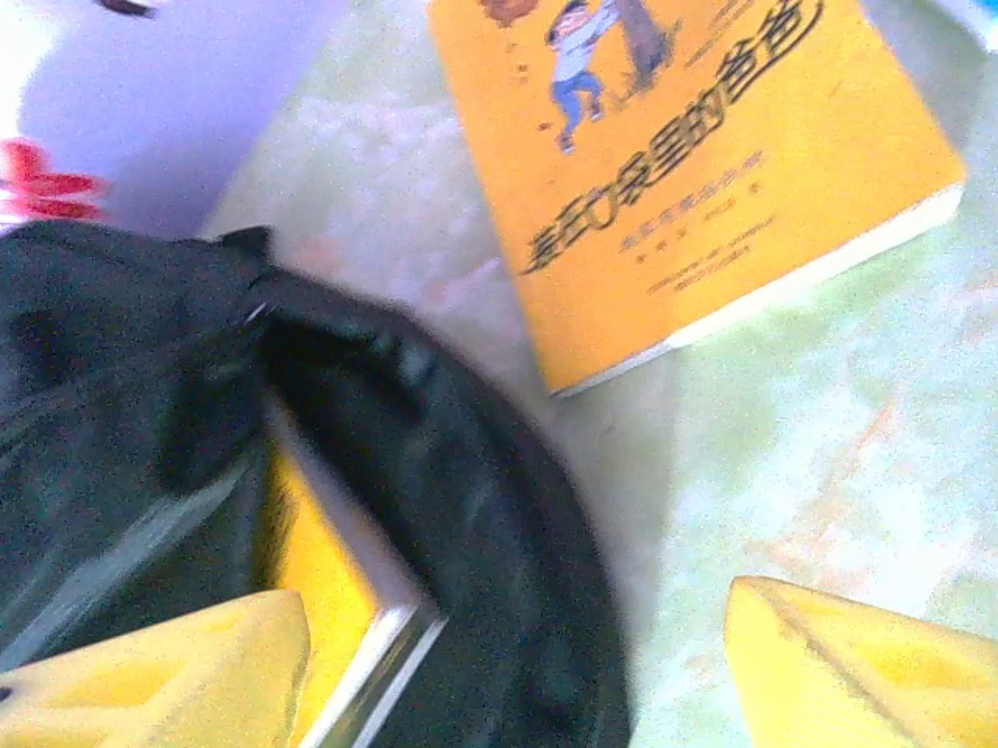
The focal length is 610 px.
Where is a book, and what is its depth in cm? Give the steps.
Position in the image: (688, 162)
Edges: (489, 201), (901, 65)
Size in pixels = √((901 − 489)² + (201 − 65)²) = 434 px
Real size ≈ 15.2 cm
Depth = focal length × real size / size in pixels = 610 × 15.2 / 434 = 21.4 cm
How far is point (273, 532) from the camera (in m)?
0.256
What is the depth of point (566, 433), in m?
0.244
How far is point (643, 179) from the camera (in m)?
0.217
